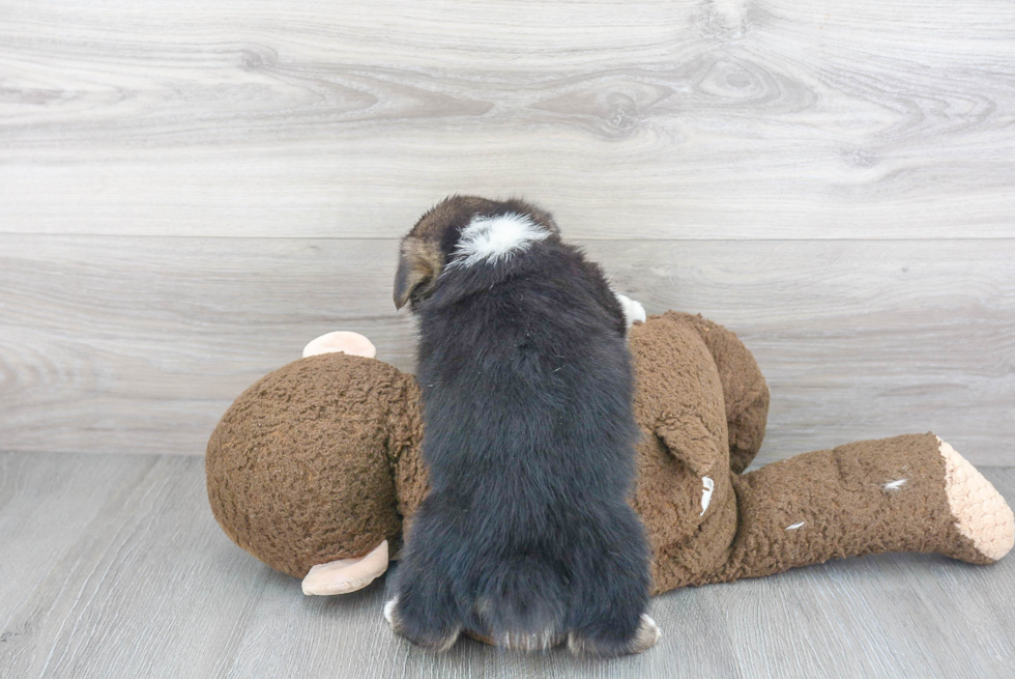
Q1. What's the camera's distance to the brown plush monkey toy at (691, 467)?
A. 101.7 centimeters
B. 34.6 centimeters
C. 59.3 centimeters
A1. C

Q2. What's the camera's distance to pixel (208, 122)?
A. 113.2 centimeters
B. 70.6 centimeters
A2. B

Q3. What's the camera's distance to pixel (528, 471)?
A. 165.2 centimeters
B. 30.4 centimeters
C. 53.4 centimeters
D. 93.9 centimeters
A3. C

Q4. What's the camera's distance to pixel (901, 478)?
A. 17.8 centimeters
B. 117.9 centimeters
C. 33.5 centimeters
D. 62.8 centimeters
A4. D

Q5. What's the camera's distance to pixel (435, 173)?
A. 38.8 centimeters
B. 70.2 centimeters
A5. B

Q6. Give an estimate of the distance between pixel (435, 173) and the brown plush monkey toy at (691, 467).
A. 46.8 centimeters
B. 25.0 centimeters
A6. B

